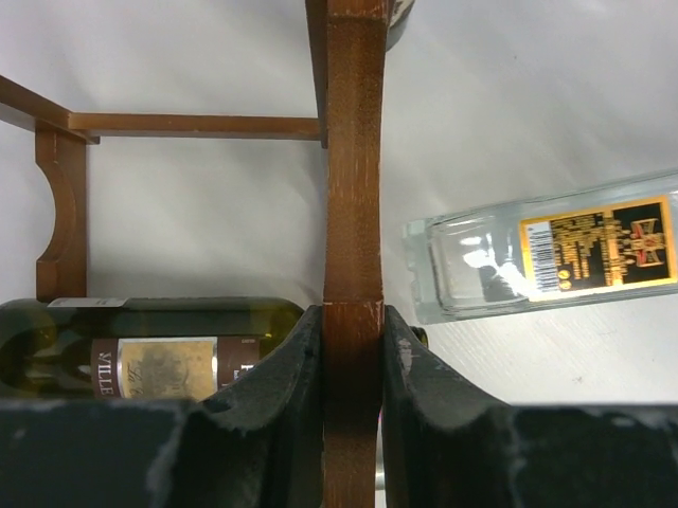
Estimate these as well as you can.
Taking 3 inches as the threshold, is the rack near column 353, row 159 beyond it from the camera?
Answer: Yes.
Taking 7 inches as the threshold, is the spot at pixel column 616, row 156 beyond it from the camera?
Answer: Yes.
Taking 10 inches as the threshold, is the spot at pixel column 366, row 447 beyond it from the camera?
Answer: No.
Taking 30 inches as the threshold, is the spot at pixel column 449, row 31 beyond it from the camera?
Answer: No.
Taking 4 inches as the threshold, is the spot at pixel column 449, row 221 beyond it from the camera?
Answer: Yes.
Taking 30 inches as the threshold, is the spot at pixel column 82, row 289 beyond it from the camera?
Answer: No.
